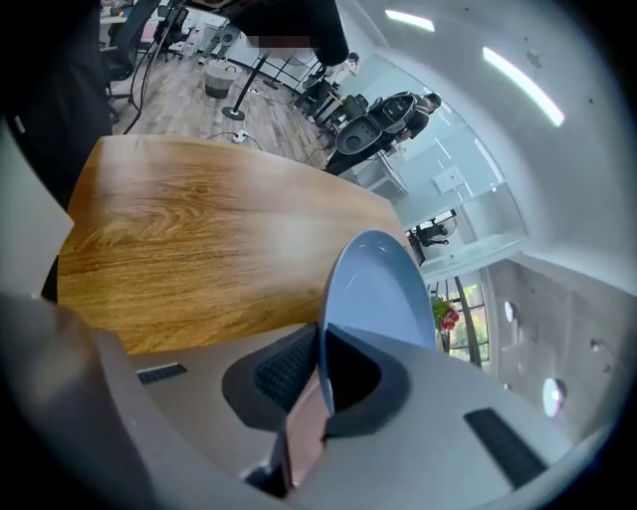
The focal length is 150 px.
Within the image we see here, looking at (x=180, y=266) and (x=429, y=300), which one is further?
(x=429, y=300)

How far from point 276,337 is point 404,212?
2827 millimetres

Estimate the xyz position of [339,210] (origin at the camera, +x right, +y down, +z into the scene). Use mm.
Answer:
(47, -98, 342)

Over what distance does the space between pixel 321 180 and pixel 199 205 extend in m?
0.27

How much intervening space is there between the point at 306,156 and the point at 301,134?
61.1 centimetres

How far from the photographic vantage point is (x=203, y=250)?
5.25 inches

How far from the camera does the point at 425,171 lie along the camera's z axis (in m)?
2.02

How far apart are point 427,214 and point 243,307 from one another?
110.00 inches

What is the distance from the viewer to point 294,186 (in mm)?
266

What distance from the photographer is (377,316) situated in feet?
0.55

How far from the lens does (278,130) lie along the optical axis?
167.1 cm

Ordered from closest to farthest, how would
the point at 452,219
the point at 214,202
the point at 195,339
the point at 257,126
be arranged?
the point at 195,339 → the point at 214,202 → the point at 257,126 → the point at 452,219

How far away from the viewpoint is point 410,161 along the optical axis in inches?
84.62

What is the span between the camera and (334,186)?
37.4 centimetres

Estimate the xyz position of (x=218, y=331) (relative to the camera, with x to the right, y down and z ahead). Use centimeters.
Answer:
(-9.5, 7.4, 11.6)

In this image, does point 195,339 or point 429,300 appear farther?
point 429,300

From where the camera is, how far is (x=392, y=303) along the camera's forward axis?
0.19m

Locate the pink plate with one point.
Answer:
(304, 429)
